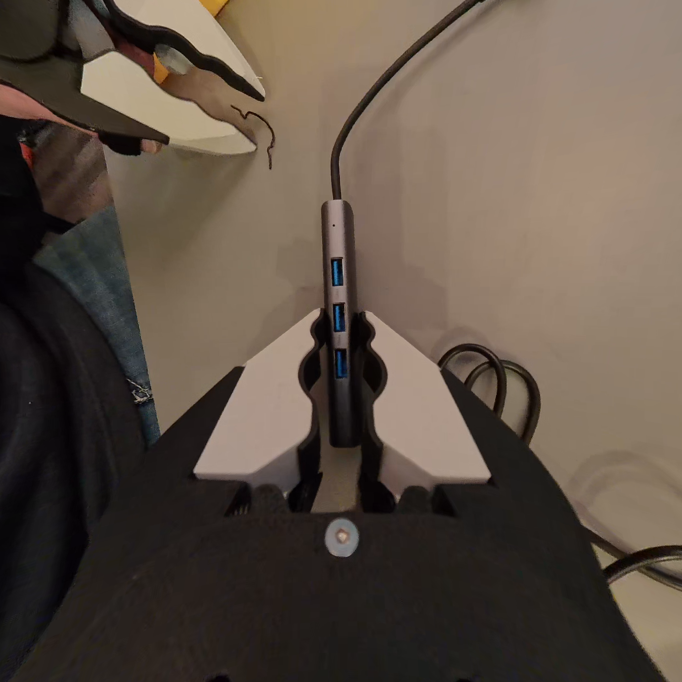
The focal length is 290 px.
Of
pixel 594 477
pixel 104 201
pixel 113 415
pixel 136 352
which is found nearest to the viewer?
pixel 594 477

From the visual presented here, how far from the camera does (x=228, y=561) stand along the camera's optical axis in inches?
1.83

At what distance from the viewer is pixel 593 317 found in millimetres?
114

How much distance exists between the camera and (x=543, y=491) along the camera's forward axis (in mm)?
61

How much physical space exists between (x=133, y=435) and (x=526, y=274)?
0.30m

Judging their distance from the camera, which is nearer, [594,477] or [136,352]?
[594,477]

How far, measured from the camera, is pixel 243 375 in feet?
0.30

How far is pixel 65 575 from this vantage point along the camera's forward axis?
0.20 metres

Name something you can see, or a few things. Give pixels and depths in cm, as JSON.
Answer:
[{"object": "grey USB hub", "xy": [337, 236], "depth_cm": 12.5}, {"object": "beige table", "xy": [517, 221], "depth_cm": 13.1}]

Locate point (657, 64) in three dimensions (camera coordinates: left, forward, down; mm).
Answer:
(-128, 116, -112)

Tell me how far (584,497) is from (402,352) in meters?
0.09

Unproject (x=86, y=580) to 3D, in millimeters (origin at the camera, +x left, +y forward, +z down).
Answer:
(42, 47, 40)

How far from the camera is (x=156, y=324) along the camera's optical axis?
0.756 ft

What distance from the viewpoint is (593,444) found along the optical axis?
0.357ft

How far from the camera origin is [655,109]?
11.5 cm

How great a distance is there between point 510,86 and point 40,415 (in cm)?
35.9

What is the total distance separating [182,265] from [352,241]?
0.535ft

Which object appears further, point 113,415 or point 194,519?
point 113,415
